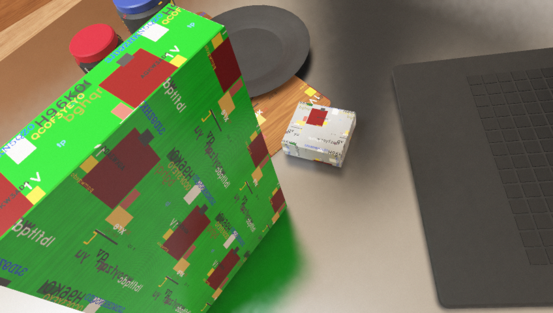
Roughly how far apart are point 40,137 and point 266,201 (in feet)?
0.826

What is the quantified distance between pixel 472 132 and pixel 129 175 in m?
0.424

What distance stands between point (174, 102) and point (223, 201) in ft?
0.440

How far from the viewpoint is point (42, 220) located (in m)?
0.212

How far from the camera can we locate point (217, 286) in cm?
43.6

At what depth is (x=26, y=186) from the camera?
21.2 centimetres

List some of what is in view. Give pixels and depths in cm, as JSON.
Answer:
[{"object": "box", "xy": [319, 134], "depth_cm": 51.0}]

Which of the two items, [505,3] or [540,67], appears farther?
[505,3]

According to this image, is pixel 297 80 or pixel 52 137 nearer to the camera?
pixel 52 137

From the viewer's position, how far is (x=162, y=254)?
31.9 centimetres

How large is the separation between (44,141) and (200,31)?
0.383 feet

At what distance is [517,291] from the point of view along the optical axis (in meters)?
0.391

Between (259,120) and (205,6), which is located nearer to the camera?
(259,120)

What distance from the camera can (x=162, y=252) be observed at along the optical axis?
0.318m

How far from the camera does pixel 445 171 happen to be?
47.3 centimetres

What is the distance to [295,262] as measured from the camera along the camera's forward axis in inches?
18.00

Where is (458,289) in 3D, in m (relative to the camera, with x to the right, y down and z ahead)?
(0.188, 0.138, 0.401)

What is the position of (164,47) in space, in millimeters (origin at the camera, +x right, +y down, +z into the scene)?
(-73, -71, 254)
